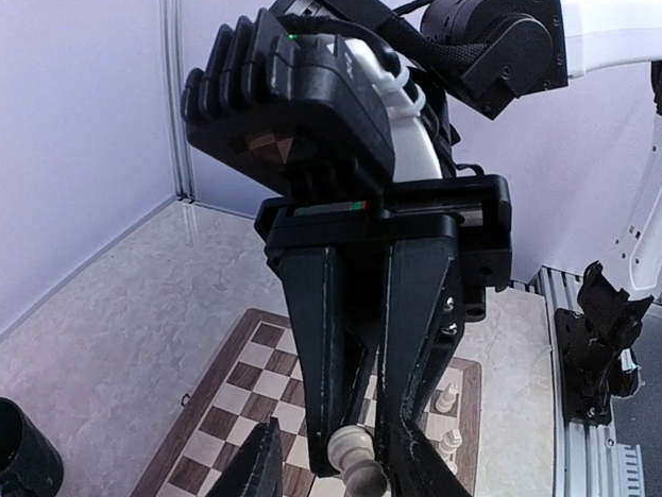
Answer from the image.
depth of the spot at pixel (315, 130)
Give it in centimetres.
Around 7.3 cm.

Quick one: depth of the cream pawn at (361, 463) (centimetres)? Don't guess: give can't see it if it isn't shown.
Around 9.4 cm.

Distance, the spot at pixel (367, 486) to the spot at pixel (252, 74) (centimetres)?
Around 10.2 cm.

